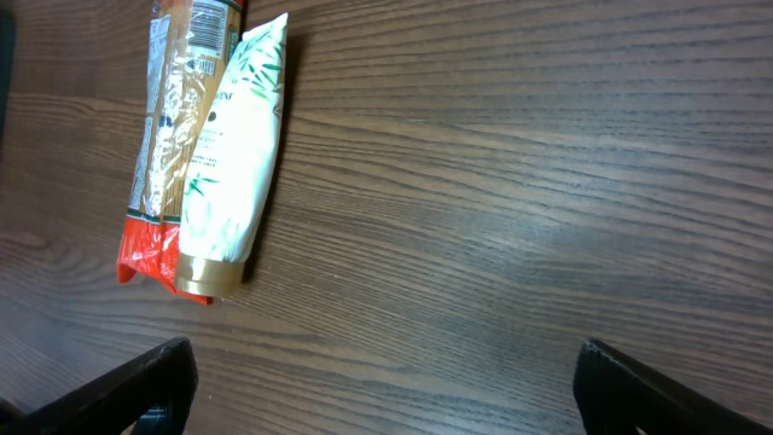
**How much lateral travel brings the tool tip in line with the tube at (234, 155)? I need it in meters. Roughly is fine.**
left: 0.11 meters

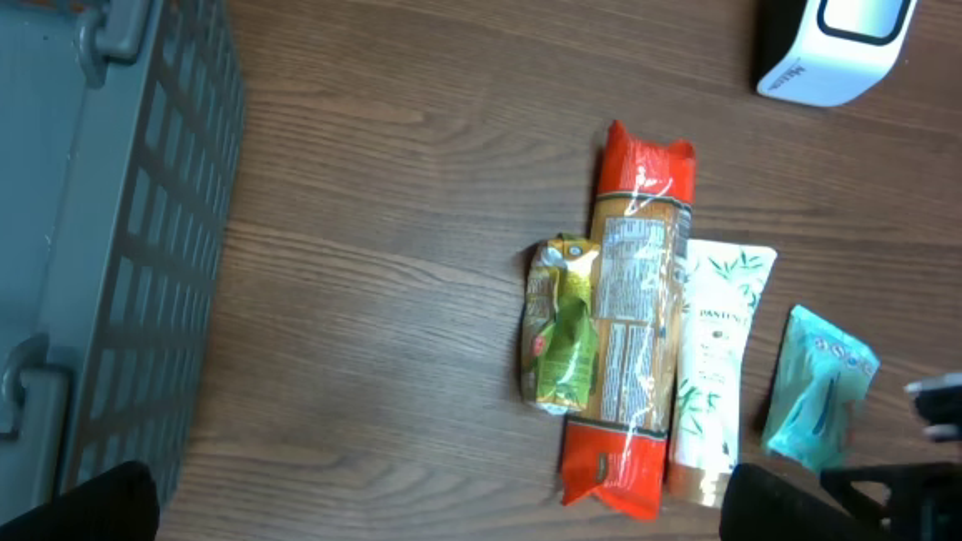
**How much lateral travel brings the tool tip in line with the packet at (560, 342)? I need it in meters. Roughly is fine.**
right: 0.09 meters

